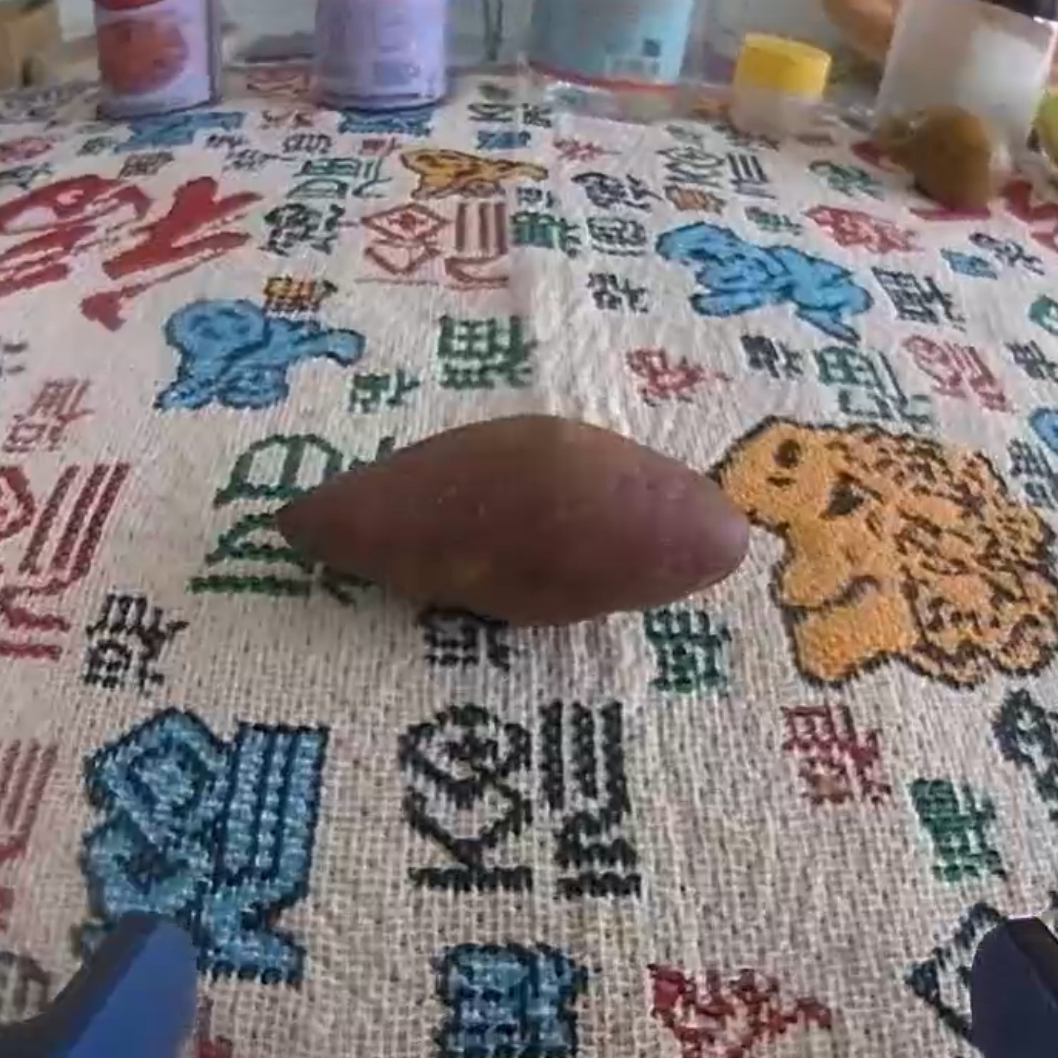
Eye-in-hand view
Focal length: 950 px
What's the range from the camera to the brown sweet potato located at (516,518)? 16.5 cm.
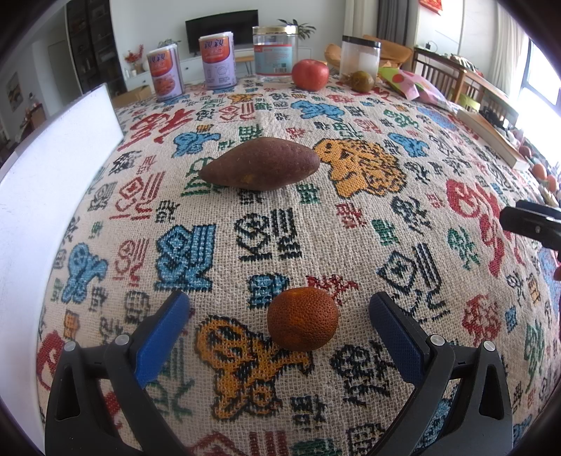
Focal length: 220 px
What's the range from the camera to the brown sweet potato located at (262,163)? 13.7 cm.
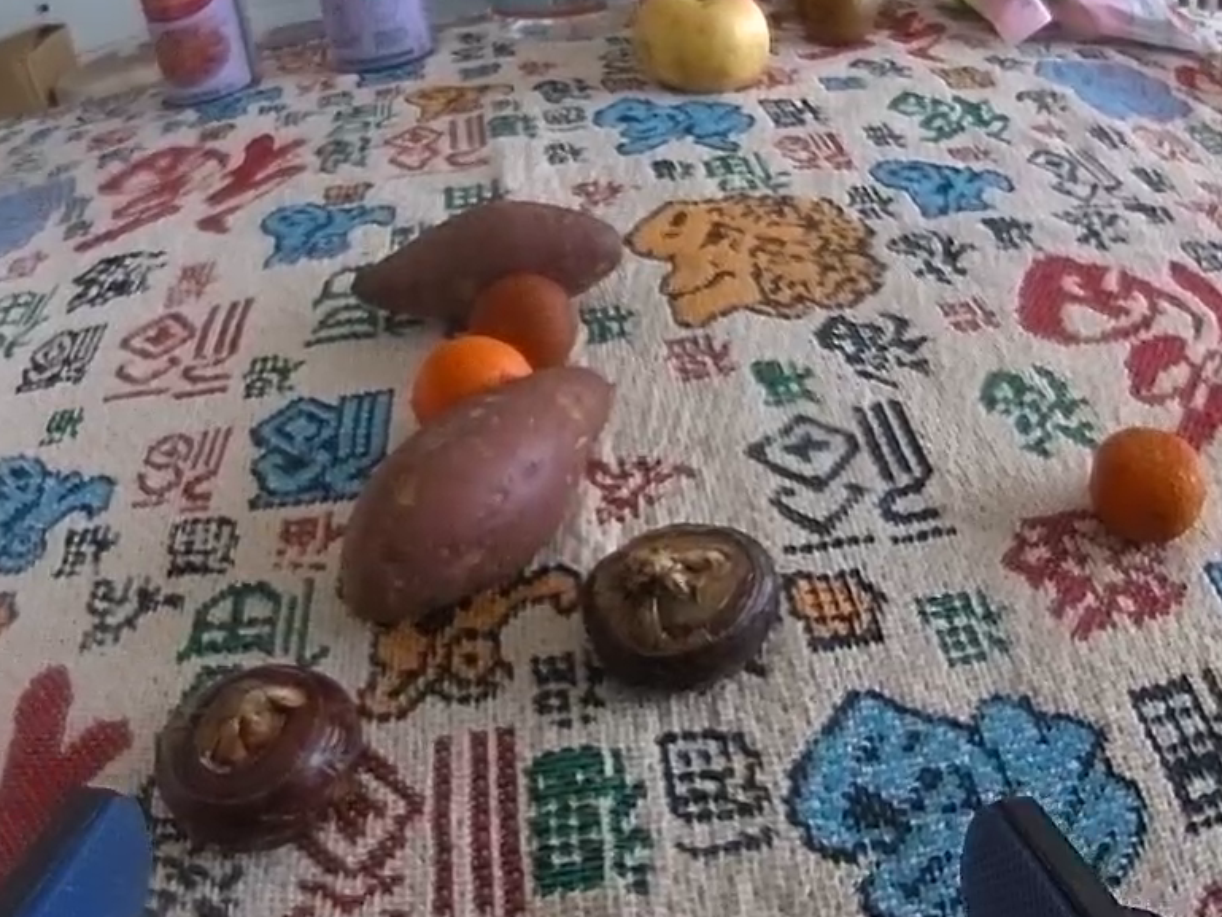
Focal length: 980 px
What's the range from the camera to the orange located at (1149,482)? 21.0 cm.
